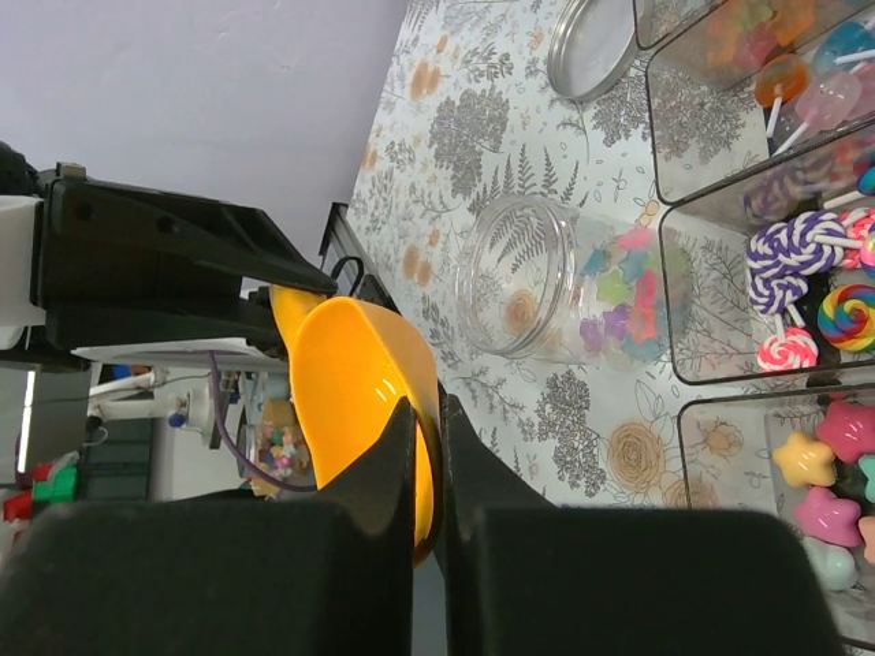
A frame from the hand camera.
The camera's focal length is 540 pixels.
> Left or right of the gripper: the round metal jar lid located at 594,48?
Right
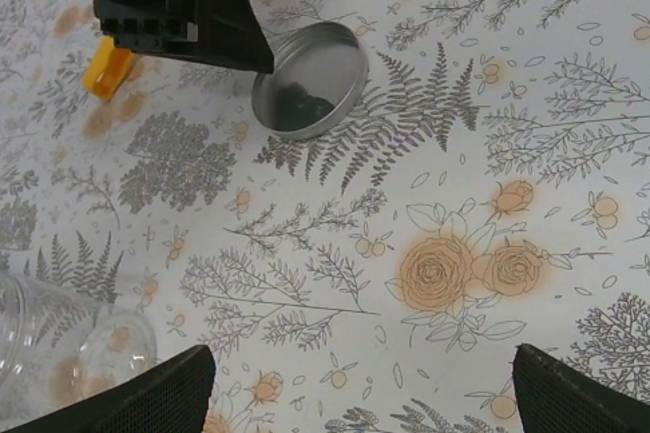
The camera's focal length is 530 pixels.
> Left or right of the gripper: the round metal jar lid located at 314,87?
Left
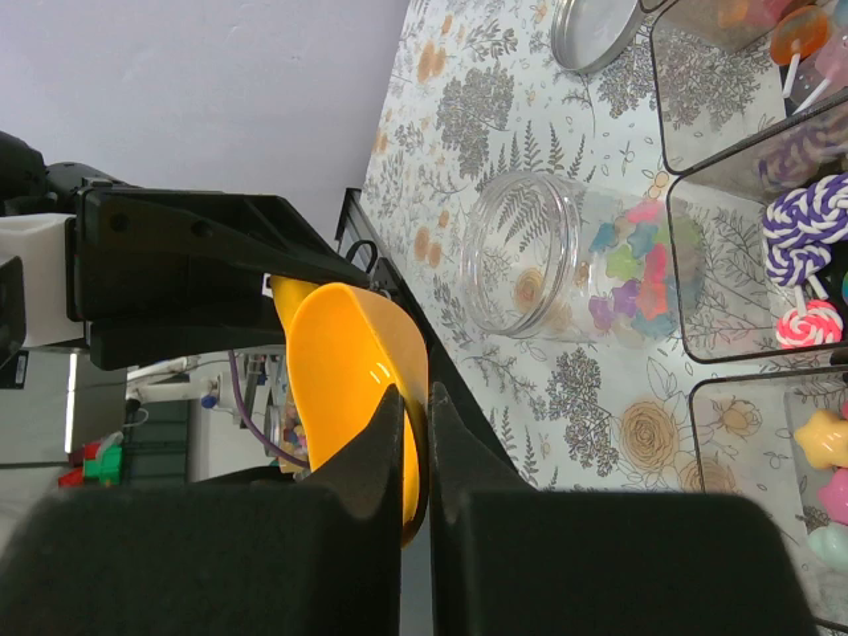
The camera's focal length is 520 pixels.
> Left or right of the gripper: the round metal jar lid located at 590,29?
Right
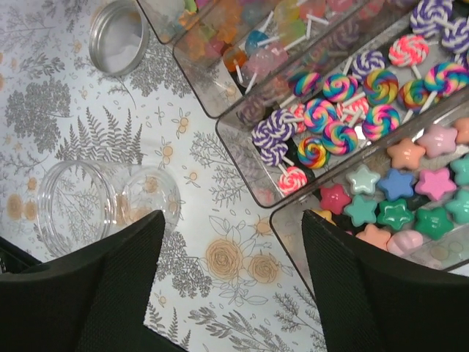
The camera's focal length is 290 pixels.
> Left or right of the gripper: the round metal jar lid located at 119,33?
Left
